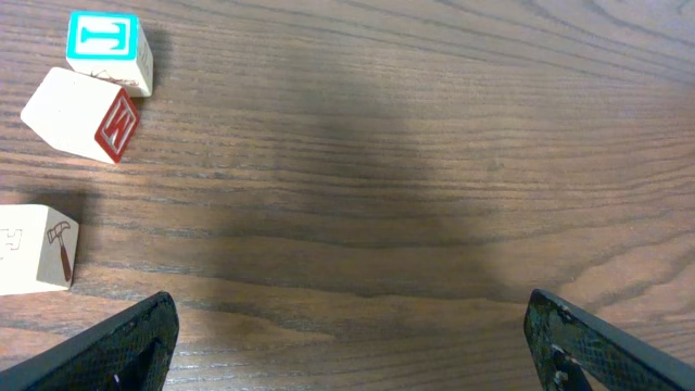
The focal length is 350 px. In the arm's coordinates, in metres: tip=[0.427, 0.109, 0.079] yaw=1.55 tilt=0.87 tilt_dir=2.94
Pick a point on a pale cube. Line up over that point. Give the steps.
Pale cube: at (39, 231)
Where the gripper would land: (306, 335)
Gap right in the picture ~ -0.112 m
Gap up in the picture ~ 0.035 m
Picture right, in the arm's axes = (cos(yaw), sin(yaw)) = (cos(1.55), sin(1.55)) = (0.021, 1.000)
Picture up, in the arm's axes = (-sin(yaw), cos(yaw)) = (-1.000, 0.021)
Move = gap right * picture right + gap up * picture up = -0.112 * (0.021, 1.000) + 0.035 * (-1.000, 0.021) = (-0.037, -0.111) m
Goal = tip + move = (0.427, 0.109) + (-0.037, -0.111) = (0.390, -0.002) m
Distance to move = sqrt((-0.037)**2 + (-0.111)**2) = 0.117 m
Already lined up (within 0.02 m)? 0.117 >= 0.02, so no
